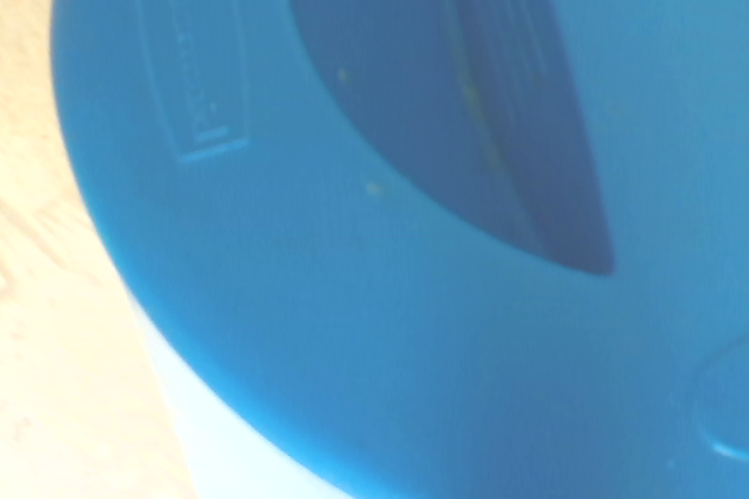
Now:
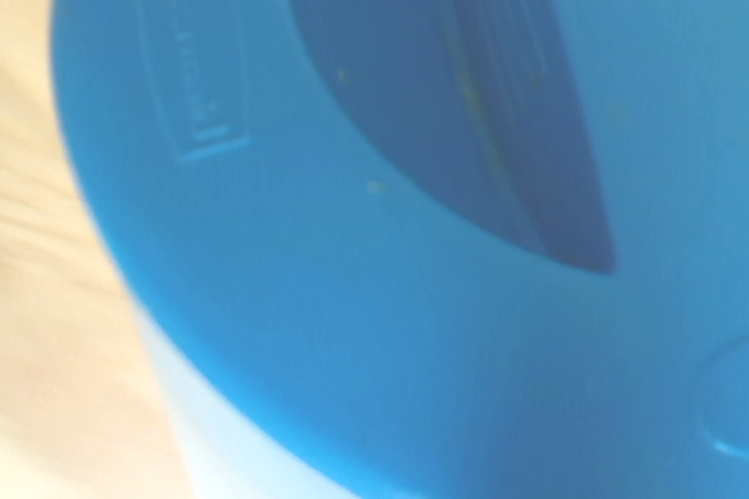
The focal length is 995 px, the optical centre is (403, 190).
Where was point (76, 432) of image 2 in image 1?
out of view
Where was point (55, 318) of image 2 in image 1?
out of view
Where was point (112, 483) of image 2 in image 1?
out of view
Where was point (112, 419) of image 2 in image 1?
out of view
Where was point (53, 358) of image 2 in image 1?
out of view
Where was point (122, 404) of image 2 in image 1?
out of view
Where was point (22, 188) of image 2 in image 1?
out of view
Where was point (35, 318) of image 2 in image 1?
out of view
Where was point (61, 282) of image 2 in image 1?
out of view
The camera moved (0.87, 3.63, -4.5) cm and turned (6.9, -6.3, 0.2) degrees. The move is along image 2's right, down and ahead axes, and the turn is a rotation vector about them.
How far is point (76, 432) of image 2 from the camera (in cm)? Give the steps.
In image 1: out of view, so can't triangulate
Estimated depth ≈ 39.4 cm
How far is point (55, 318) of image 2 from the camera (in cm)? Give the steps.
In image 1: out of view, so can't triangulate
Estimated depth ≈ 38.4 cm
